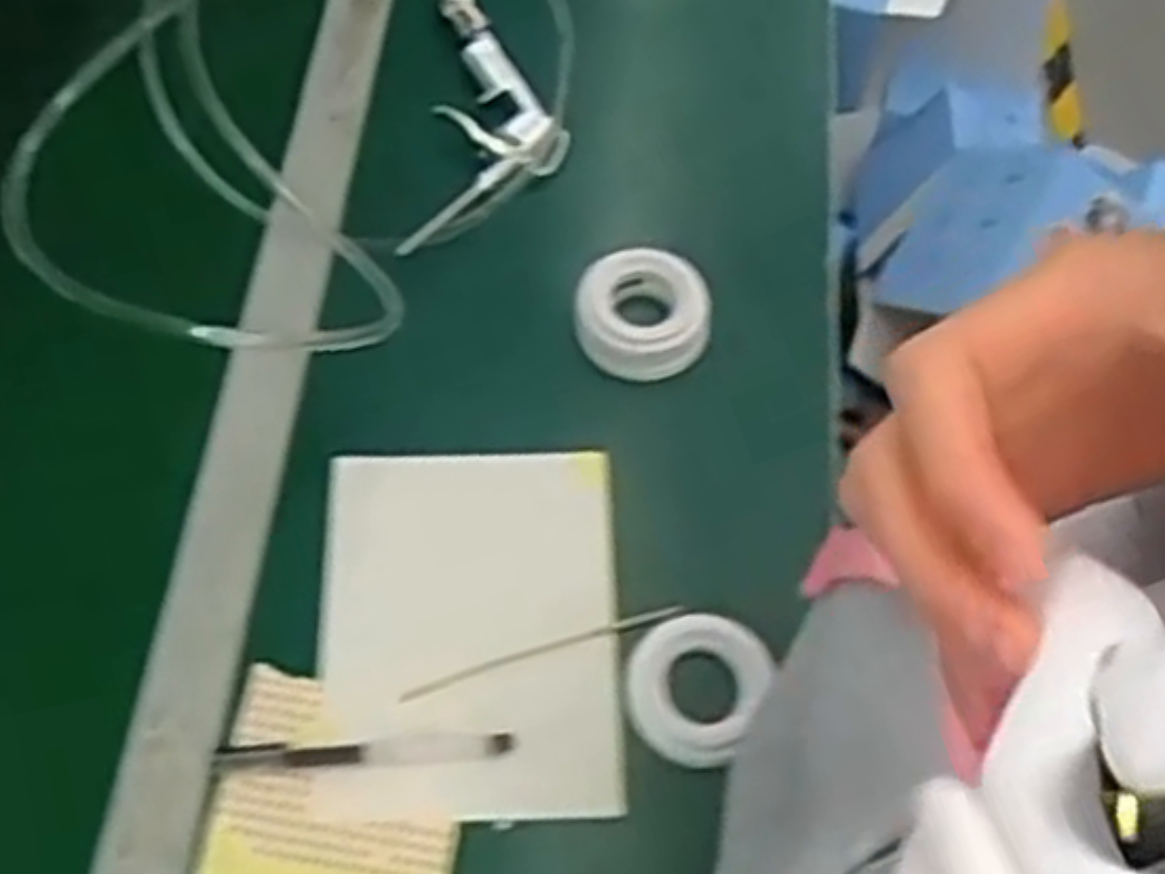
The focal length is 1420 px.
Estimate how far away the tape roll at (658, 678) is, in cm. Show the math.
Opposite edges: (699, 611), (699, 770)
Physical size ≈ 7.9 cm
Apparent size = 770 - 611 = 159 px
Distance from the camera = focal length * physical size / apparent size = 1420 * 7.9 / 159 = 70.6 cm
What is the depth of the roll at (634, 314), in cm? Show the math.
Opposite edges: (573, 312), (713, 312)
Physical size ≈ 8.0 cm
Apparent size = 713 - 573 = 140 px
Distance from the camera = focal length * physical size / apparent size = 1420 * 8.0 / 140 = 81.1 cm
